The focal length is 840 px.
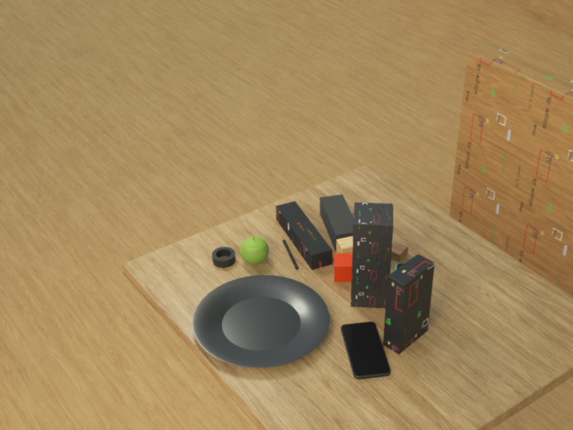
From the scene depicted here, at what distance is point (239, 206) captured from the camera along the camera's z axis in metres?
3.432

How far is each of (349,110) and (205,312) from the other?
2.559m

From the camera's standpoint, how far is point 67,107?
4.171 meters

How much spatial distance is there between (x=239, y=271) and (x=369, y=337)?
337 millimetres

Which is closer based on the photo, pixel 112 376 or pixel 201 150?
pixel 112 376

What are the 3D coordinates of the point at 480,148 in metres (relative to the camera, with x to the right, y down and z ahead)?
(0.679, -0.231, 2.944)

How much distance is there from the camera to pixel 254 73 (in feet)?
14.573

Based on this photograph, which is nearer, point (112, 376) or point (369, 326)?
point (369, 326)

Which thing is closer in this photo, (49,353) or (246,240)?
(246,240)

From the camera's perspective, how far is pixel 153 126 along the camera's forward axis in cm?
399.4

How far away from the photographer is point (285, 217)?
1.880 m

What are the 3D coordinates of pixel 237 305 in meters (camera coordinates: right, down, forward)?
(-0.099, 0.182, 1.696)

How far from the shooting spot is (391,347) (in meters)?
1.586

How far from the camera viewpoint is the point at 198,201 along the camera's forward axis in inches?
136.51

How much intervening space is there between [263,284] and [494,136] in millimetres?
1420

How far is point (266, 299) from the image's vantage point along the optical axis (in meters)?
1.709

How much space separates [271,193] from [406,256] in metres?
1.725

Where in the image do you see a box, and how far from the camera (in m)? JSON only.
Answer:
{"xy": [371, 254], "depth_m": 1.611}
